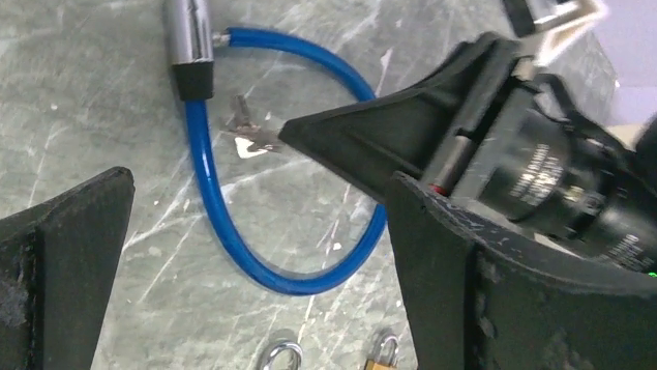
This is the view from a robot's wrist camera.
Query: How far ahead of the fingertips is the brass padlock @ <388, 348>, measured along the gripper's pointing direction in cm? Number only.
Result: 2.0
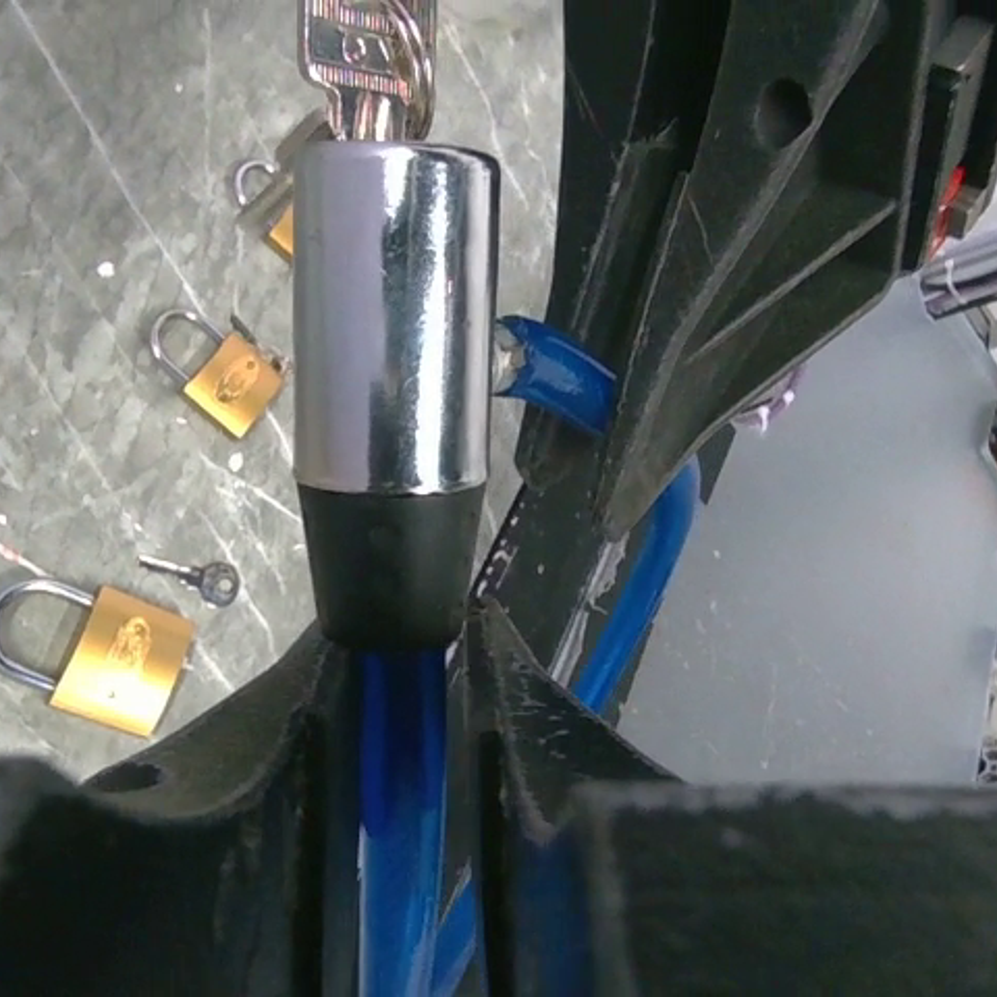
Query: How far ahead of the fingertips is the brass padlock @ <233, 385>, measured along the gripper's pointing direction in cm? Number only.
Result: 20.1
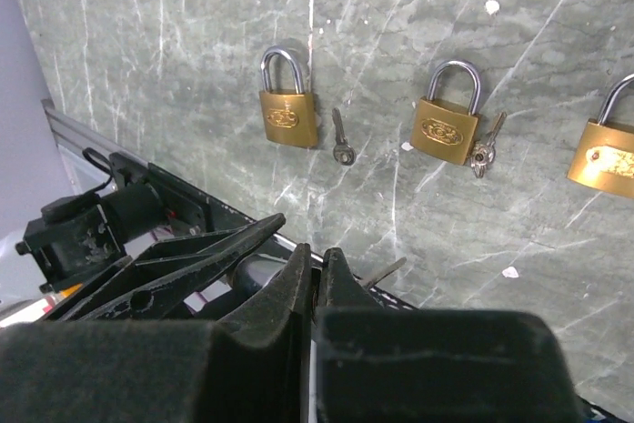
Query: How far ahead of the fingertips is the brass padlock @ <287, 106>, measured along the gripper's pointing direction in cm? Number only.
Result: 16.0
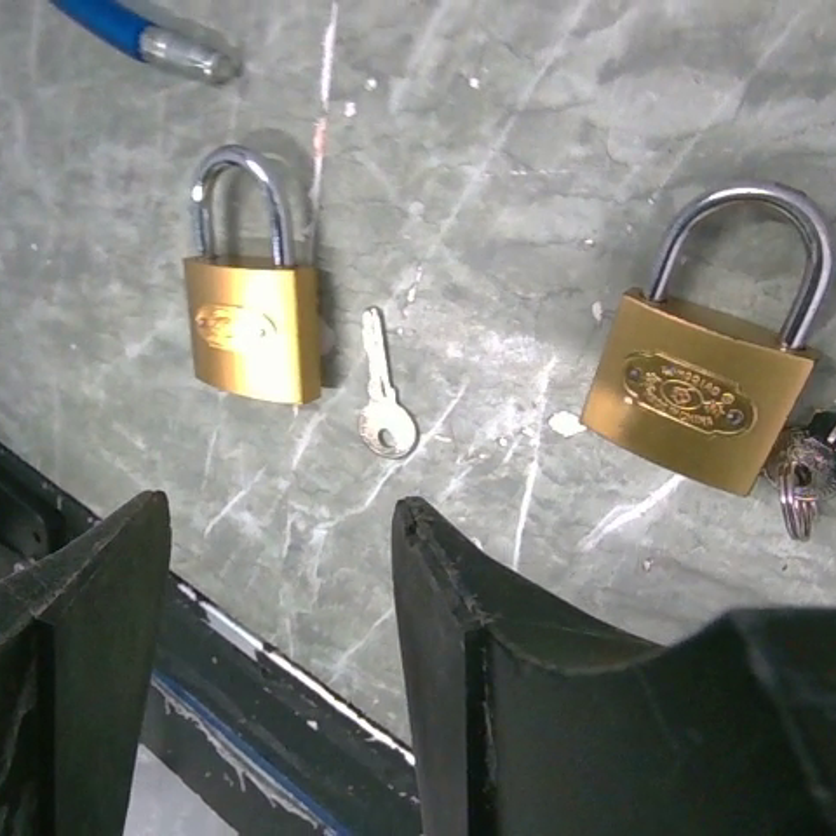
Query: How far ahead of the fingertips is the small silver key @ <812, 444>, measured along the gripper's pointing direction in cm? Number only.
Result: 0.8
